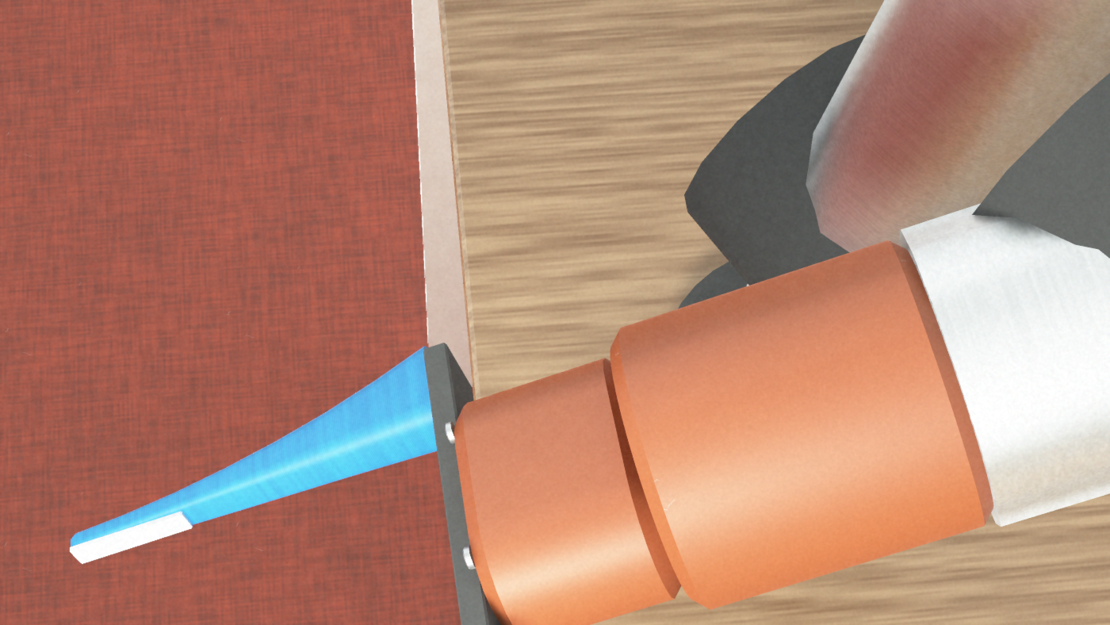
the point at (229, 20) camera depth ... 1.7 meters
the point at (411, 573) ↔ the point at (732, 607) distance ... 0.8 meters
the point at (277, 491) distance to camera ... 0.4 meters
measured depth of the point at (732, 607) ... 0.8 meters
depth reading for the point at (411, 573) ... 1.5 meters
camera-to-point at (556, 136) distance ... 0.8 meters
viewer distance to the point at (158, 548) ... 1.5 meters
distance the point at (229, 20) to the point at (277, 491) ... 1.3 meters
